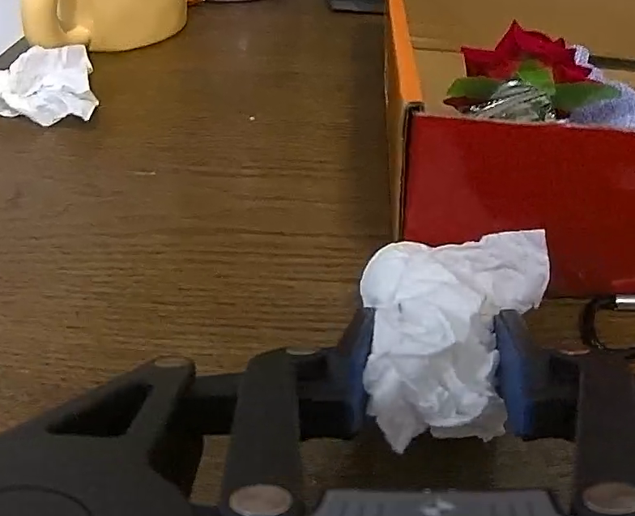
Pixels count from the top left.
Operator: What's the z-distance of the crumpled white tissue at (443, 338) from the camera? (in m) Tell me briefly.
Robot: The camera is 0.130 meters from the crumpled white tissue at (443, 338).
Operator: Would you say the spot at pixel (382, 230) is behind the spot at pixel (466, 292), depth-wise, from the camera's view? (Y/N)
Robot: Y
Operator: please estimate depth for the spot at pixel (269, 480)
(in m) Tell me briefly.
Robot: The depth is 0.069 meters.
